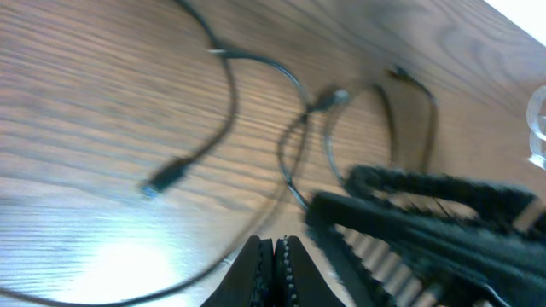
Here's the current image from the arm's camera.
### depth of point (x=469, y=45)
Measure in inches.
17.2 inches

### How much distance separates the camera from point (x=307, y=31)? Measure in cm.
29.4 centimeters

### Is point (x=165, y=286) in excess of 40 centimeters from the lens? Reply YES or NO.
NO

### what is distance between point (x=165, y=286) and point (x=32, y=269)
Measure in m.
0.100 meters

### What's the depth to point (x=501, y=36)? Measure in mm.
476 millimeters

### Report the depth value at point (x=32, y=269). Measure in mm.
204 millimeters

